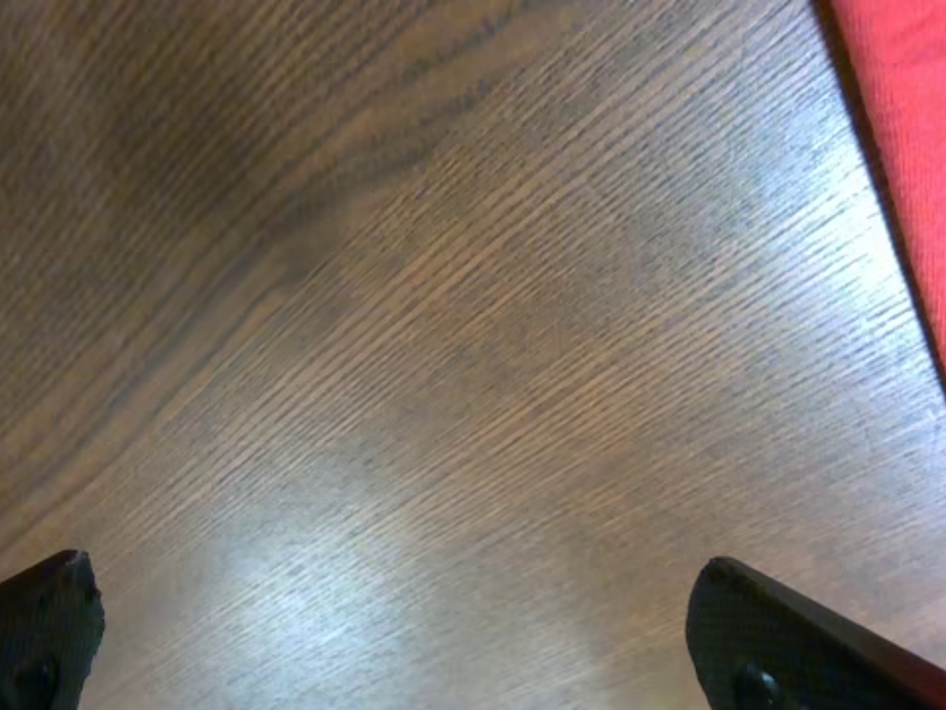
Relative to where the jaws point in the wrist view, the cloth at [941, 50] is 7.3 centimetres up.
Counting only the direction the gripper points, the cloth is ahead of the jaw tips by 6.6 centimetres.
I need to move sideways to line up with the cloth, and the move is 10.7 centimetres right.
